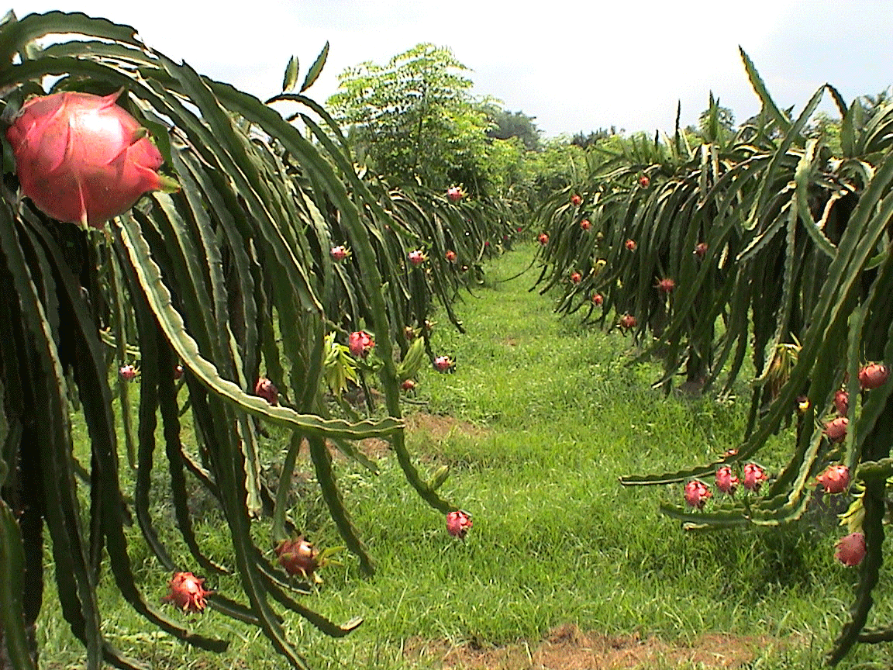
The depth of the pink dragon fruit at pixel 83,157 is 930 mm.
As the crow flies, the spot at pixel 133,60 to the pink dragon fruit at pixel 83,157 is 105 mm.
From the lens, the spot at pixel 2,210 is about 973 mm away.
A string stretched from the spot at pixel 2,210 to the spot at pixel 66,551 would measure 254 mm.
The estimated depth of the spot at pixel 133,60 from the camera is 995 mm.
Seen from the camera, the spot at pixel 75,151 lies at a depth of 930 mm.
